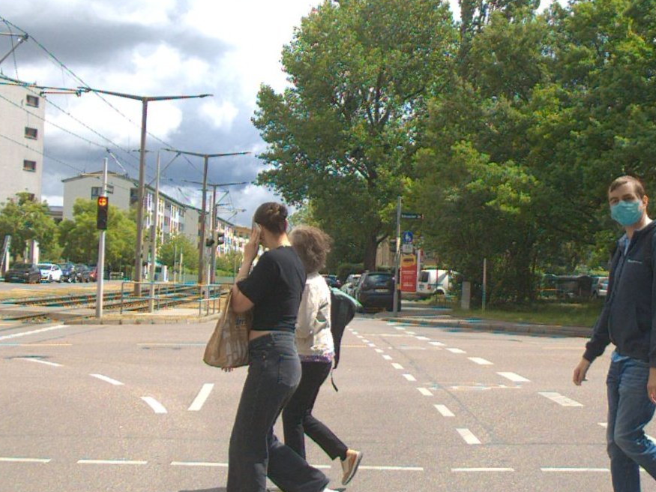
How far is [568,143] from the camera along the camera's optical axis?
1633 inches

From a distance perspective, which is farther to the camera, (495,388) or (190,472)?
(495,388)

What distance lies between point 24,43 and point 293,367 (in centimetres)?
2669

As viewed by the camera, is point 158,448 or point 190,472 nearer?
point 190,472

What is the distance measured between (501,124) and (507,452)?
36854 millimetres

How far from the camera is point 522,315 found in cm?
4024

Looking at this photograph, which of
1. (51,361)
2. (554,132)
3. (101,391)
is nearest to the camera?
(101,391)

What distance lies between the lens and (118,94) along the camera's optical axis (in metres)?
61.1

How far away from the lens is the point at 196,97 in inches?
2407

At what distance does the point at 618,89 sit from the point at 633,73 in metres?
1.38

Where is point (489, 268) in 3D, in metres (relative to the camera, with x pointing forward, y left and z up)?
(47.30, -6.33, -0.86)

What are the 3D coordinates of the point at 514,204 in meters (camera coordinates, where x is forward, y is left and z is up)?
(41.33, -6.41, 1.37)

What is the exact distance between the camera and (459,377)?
1663 cm

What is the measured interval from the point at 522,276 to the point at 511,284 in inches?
54.6

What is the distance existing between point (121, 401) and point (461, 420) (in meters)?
3.65

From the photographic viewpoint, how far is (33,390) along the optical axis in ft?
46.2

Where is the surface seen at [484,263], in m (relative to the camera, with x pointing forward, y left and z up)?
(45.46, -5.92, -0.64)

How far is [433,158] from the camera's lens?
60.0m

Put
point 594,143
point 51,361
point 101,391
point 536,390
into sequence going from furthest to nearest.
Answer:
point 594,143, point 51,361, point 536,390, point 101,391

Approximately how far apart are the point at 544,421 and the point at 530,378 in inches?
190

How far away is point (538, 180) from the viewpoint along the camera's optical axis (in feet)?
141

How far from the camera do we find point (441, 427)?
11222mm

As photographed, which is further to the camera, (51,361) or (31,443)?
(51,361)
